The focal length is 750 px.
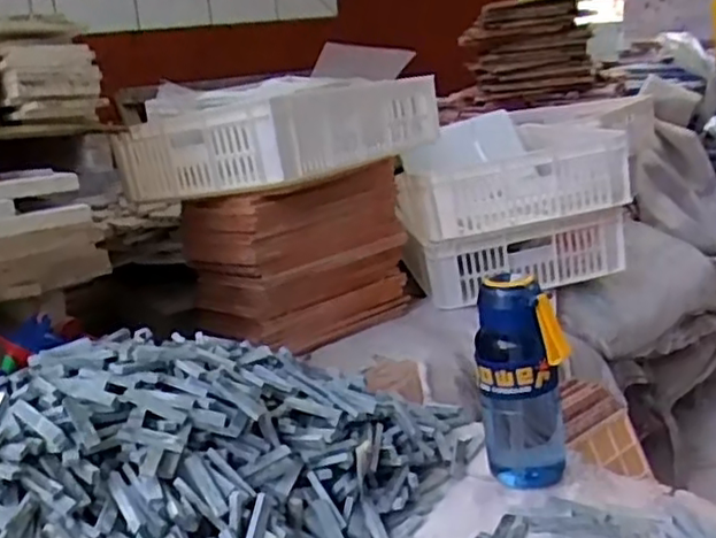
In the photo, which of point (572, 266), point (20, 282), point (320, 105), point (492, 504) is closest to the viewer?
point (492, 504)

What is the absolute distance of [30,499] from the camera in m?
0.608

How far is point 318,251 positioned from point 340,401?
54.0cm

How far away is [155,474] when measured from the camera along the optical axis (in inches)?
24.80

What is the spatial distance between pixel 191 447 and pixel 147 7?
2183 mm

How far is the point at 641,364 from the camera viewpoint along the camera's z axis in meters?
1.595

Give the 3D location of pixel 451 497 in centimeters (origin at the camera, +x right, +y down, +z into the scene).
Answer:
(9.7, 23.8, 78.6)

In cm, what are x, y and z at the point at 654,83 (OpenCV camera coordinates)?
(99.2, -62.1, 249.0)

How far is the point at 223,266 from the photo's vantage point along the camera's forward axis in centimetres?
130.2

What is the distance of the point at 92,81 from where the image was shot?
3.237 feet

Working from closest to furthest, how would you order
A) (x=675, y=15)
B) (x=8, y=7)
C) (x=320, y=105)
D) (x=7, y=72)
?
1. (x=7, y=72)
2. (x=320, y=105)
3. (x=8, y=7)
4. (x=675, y=15)

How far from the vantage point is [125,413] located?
678mm

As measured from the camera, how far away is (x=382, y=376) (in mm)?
1217

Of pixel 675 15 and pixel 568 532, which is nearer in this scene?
pixel 568 532

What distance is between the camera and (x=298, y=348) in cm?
132.5

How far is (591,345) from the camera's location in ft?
4.903

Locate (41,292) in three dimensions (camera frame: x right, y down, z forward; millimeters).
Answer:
(-459, 34, 1081)

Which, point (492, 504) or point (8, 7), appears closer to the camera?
point (492, 504)

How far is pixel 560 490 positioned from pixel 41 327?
2.204 feet

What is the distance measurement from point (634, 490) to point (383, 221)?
0.795 m

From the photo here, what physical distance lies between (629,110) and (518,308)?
4.374 ft

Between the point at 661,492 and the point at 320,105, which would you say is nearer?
the point at 661,492

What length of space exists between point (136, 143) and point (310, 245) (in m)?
0.340
